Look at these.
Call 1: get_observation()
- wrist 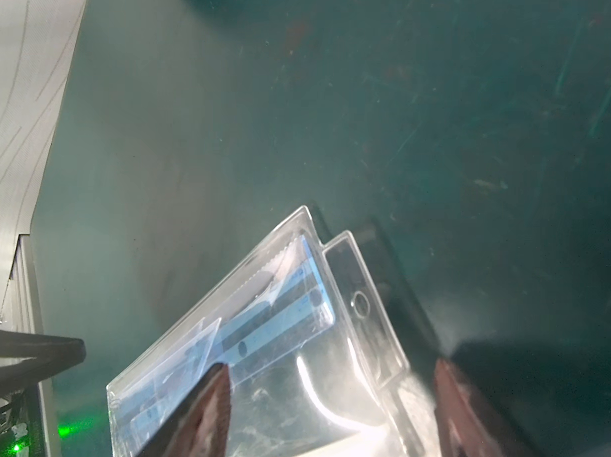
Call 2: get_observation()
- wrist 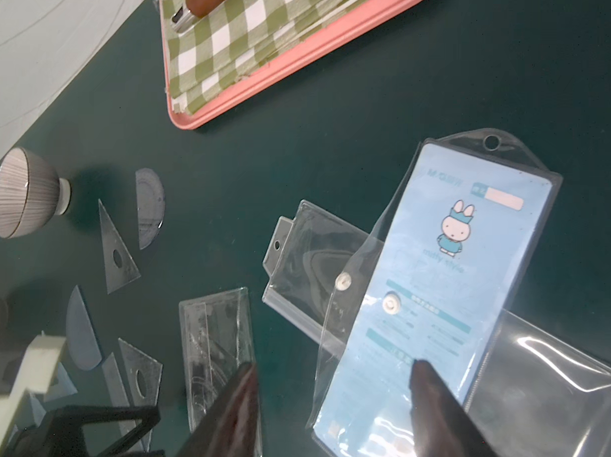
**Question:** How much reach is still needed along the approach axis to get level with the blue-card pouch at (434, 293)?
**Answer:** approximately 10.6 centimetres

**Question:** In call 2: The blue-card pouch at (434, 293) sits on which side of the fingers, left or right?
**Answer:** right

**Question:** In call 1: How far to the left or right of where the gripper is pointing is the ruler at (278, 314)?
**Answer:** left: 2.3 centimetres

